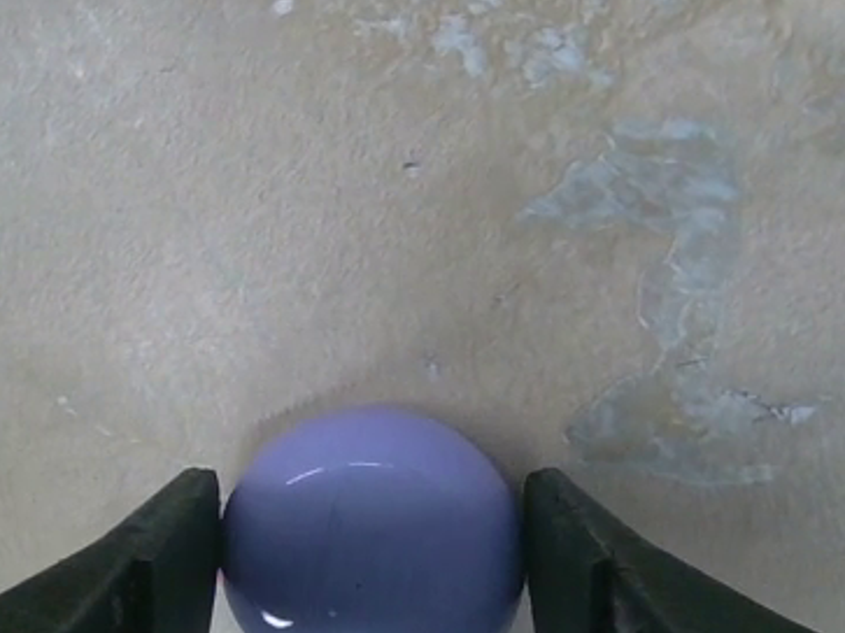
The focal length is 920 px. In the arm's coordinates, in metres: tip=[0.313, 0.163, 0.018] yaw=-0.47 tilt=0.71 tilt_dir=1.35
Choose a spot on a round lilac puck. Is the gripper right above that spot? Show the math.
Round lilac puck: pixel (371, 557)
Spot straight below the gripper: (373, 491)
Offset right in the image: about 0.003 m
Offset up in the image: about -0.005 m
Image right, in the arm's axes = (cos(yaw), sin(yaw)) = (cos(-0.47), sin(-0.47)) = (0.892, -0.453)
Image up, in the arm's axes = (-sin(yaw), cos(yaw)) = (0.453, 0.892)
Move = offset right * image right + offset up * image up = 0.003 * (0.892, -0.453) + (-0.005) * (0.453, 0.892) = (0.000, -0.006) m
New position = tip + move = (0.313, 0.163) + (0.000, -0.006) = (0.313, 0.157) m
Distance to move = sqrt(0.000^2 + (-0.006)^2) = 0.006 m
Lined up (within 0.02 m)? 0.006 < 0.02, so yes
